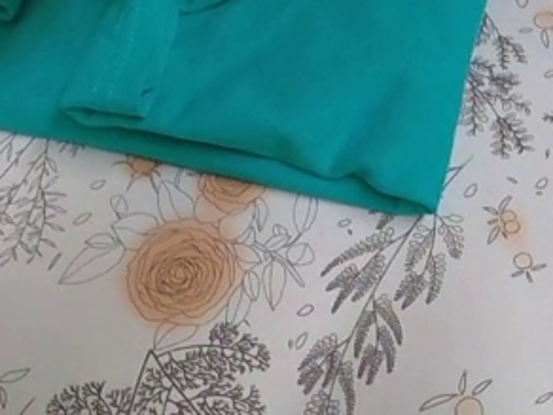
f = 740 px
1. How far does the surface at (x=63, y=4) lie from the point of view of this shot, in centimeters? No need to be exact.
about 32 cm
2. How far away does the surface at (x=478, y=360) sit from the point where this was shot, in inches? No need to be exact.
about 9 in
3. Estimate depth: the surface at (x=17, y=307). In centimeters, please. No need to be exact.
about 26 cm
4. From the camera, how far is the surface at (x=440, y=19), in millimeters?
about 272 mm
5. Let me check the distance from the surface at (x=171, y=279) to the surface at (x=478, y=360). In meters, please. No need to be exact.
about 0.10 m
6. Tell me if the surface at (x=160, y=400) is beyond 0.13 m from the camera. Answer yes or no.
yes
